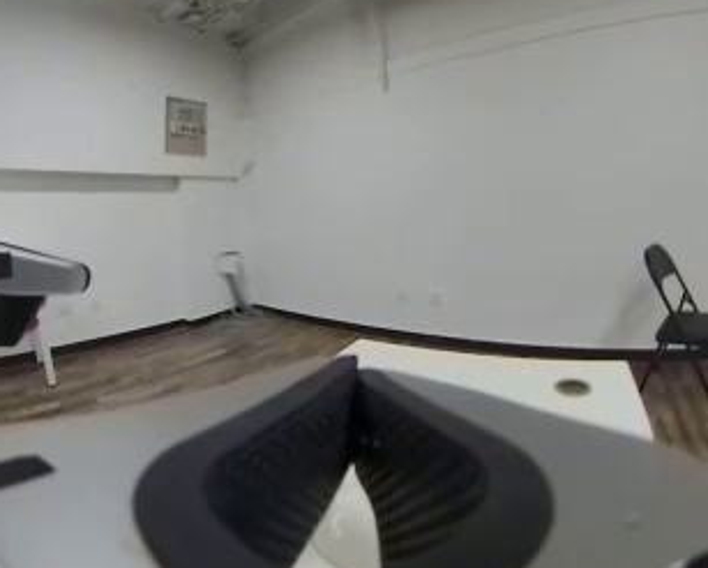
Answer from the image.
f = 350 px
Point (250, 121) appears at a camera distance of 340.2 cm.
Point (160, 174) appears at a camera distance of 281.8 cm.
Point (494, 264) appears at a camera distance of 231.7 cm.
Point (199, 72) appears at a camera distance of 291.2 cm.
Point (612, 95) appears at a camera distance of 161.2 cm.
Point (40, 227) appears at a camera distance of 213.8 cm.
